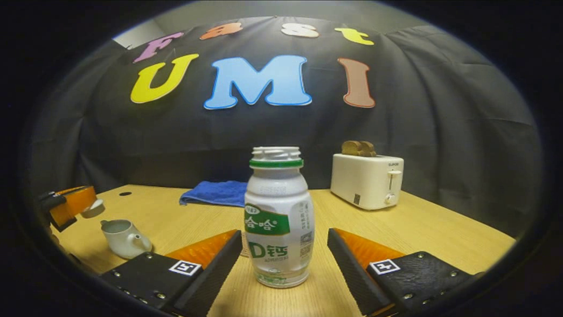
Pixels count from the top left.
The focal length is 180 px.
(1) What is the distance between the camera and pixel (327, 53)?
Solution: ~541 mm.
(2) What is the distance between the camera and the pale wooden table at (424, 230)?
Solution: ~226 mm.
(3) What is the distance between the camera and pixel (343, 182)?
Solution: ~483 mm.
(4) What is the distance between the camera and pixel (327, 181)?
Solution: ~606 mm.
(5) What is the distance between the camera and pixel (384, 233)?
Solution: ~254 mm.
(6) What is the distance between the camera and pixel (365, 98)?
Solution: ~571 mm.
